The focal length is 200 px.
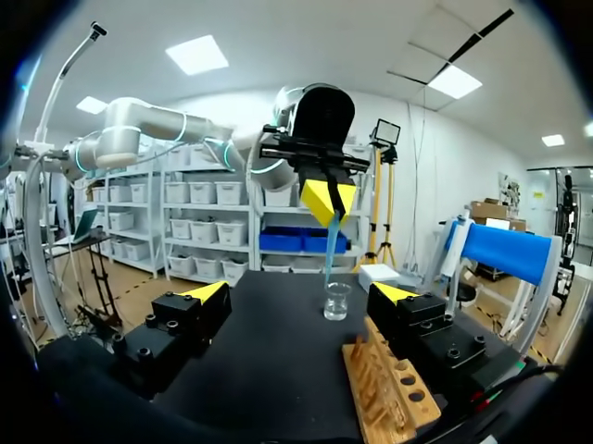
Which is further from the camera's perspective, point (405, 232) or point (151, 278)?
point (405, 232)

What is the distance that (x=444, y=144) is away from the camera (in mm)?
2316

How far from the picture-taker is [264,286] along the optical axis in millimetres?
627

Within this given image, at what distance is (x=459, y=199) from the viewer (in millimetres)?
2365

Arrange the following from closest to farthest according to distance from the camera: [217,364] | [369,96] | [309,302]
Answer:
[217,364]
[309,302]
[369,96]

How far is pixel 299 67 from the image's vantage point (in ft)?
5.980

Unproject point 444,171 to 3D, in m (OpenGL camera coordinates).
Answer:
(2.203, 0.679, -2.346)

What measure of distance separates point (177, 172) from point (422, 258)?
365.6 cm

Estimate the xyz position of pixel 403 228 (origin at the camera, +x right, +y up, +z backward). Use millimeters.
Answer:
(1404, -178, -2400)

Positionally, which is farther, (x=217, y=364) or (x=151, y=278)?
(x=151, y=278)

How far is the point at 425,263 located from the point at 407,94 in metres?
2.483

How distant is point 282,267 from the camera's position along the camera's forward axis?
6.615ft

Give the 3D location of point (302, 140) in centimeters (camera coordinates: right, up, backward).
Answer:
(0.3, 8.8, -21.5)

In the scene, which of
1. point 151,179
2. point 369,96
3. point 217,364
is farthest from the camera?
point 369,96

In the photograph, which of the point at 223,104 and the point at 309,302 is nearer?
the point at 309,302

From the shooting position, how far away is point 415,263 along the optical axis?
7.973 feet

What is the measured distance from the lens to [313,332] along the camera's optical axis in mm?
386

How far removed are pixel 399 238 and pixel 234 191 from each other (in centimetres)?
215.2

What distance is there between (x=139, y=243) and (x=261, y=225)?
1.944 meters

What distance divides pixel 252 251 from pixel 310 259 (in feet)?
2.198

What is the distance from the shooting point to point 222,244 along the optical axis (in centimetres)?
192.3

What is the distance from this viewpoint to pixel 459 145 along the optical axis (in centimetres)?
230.6

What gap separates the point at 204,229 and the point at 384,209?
7.062 ft
